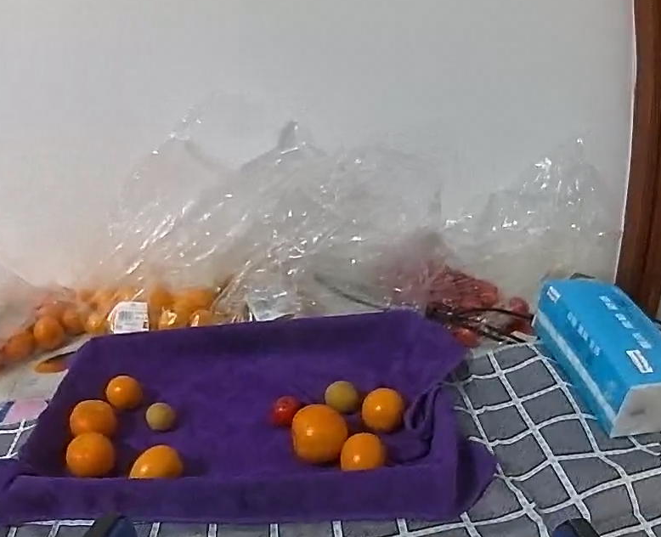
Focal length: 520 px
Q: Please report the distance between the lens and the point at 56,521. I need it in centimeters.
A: approximately 31.7 cm
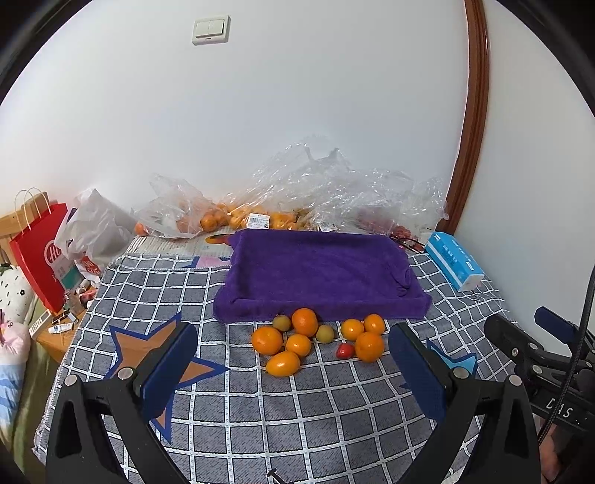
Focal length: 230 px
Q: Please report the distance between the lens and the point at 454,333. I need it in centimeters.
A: approximately 31.5 cm
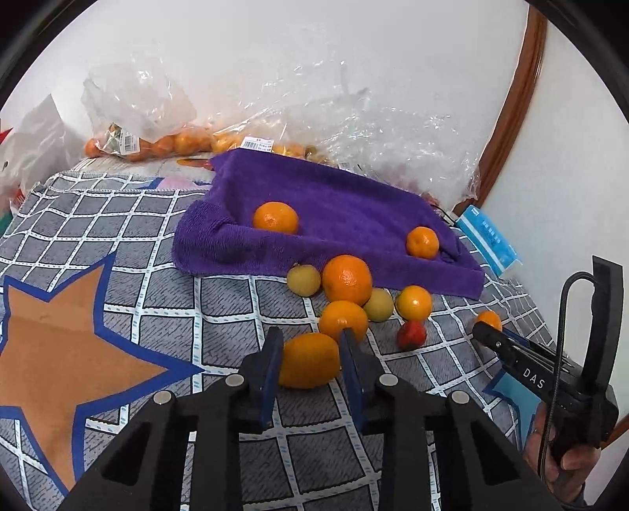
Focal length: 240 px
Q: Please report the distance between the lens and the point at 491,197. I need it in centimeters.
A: approximately 56.5 cm
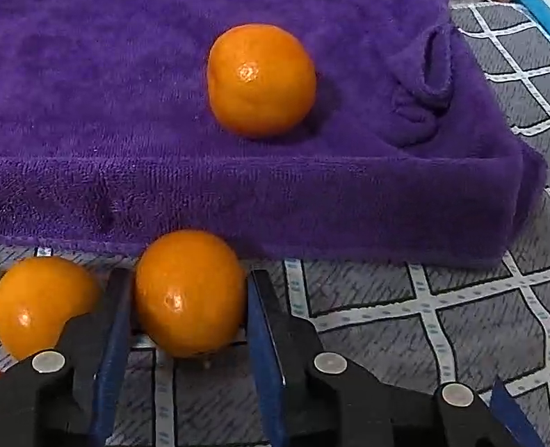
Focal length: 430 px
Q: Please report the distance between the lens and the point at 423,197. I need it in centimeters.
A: approximately 12.5 cm
